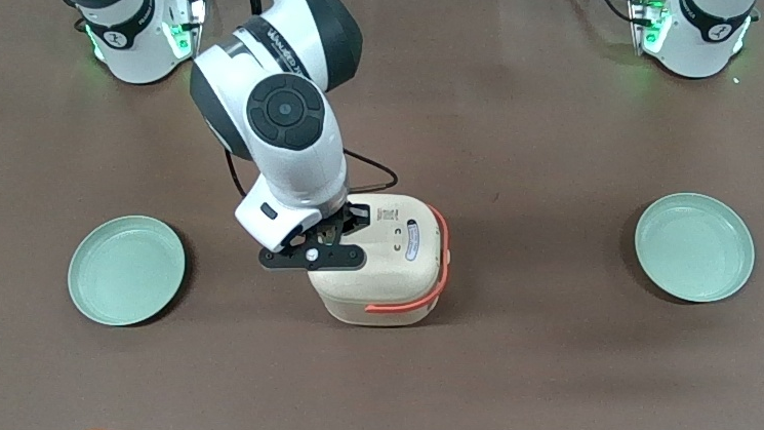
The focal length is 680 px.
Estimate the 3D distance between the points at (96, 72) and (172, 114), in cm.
17.9
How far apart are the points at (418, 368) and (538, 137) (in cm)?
48.7
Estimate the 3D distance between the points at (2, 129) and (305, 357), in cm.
74.3
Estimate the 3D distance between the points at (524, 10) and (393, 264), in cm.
69.2
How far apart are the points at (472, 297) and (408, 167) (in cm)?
27.4
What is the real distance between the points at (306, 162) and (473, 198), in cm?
62.4
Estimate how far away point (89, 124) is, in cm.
127.0
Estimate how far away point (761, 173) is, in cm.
120.6
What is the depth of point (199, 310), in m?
1.138
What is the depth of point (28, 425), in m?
1.071
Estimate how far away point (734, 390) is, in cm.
106.4
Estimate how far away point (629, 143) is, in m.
1.232
